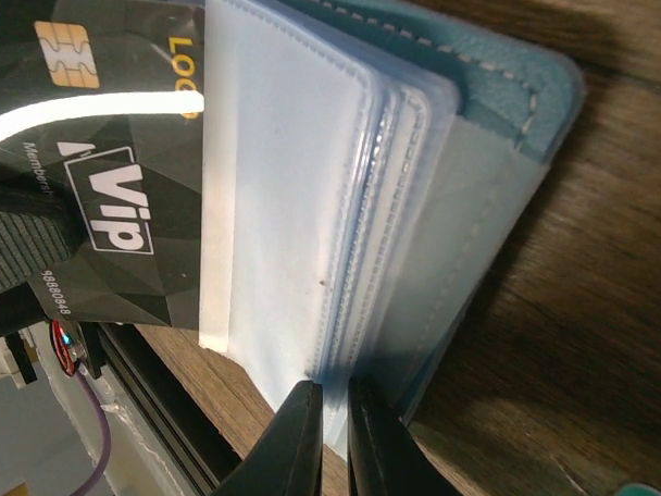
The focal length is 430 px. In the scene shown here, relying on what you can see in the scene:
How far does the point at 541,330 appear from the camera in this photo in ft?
0.207

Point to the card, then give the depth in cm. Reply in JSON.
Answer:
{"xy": [115, 220], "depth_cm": 10.1}

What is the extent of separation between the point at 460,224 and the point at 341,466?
0.091 meters

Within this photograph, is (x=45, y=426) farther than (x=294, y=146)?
Yes

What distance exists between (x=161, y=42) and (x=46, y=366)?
815mm

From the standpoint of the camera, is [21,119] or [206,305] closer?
[21,119]

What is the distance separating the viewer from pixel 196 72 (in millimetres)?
80

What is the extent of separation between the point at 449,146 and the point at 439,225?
1.2 cm

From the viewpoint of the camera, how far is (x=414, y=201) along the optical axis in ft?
0.203

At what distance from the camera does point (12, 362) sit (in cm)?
113.6

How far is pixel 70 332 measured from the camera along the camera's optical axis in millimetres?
333

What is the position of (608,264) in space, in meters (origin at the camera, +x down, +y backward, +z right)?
(0.002, -0.054, 0.035)

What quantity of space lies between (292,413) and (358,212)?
0.037m

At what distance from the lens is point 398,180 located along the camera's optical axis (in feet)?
0.199

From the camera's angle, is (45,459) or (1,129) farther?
(45,459)

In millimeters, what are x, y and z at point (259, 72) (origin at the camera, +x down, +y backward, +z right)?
(-29, -71, -12)

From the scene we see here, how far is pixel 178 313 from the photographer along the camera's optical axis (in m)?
0.121

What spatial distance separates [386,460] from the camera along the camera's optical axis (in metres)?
0.060
